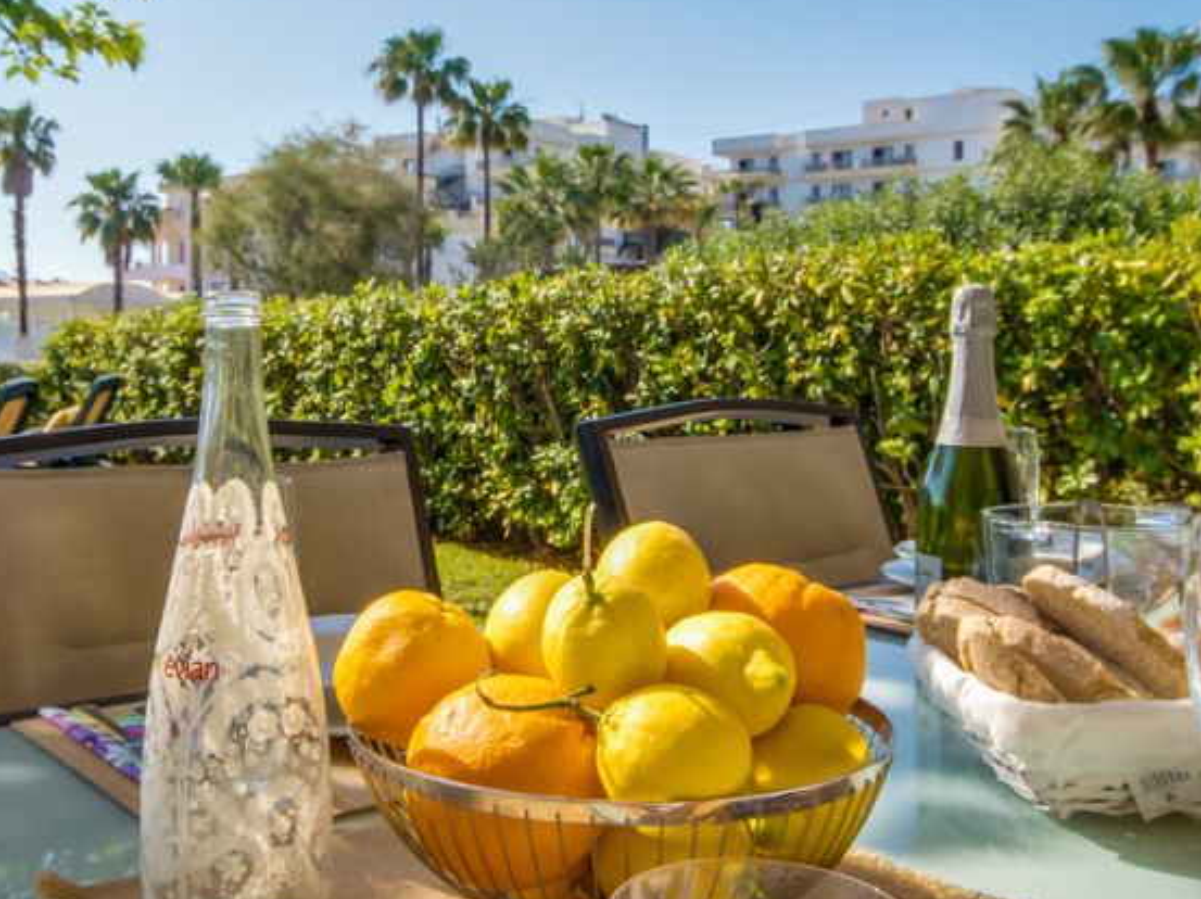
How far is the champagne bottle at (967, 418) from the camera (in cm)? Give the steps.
Opposite edges: (984, 285), (942, 580)
Actual span ≈ 36.3 cm
Span in pixels = √((984 - 942)² + (580 - 285)²) = 298 px
Focal length ≈ 1270 px
Distance from the camera = focal length · actual span / span in pixels = 1270 · 36.3 / 298 = 154.7 cm
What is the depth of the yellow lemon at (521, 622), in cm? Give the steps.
Opposite edges: (543, 568), (512, 673)
Actual span ≈ 7.0 cm
Span in pixels = √((543 - 512)² + (673 - 568)²) = 109 px
Distance from the camera = focal length · actual span / span in pixels = 1270 · 7.0 / 109 = 81.6 cm
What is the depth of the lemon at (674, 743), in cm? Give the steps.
Opposite edges: (596, 743), (751, 743)
Actual span ≈ 8.0 cm
Span in pixels = 751 - 596 = 155 px
Distance from the camera = focal length · actual span / span in pixels = 1270 · 8.0 / 155 = 65.5 cm
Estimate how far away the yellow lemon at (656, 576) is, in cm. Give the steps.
Opposite edges: (610, 538), (709, 606)
Actual span ≈ 8.0 cm
Span in pixels = √((709 - 610)² + (606 - 538)²) = 120 px
Distance from the camera = focal length · actual span / span in pixels = 1270 · 8.0 / 120 = 84.7 cm
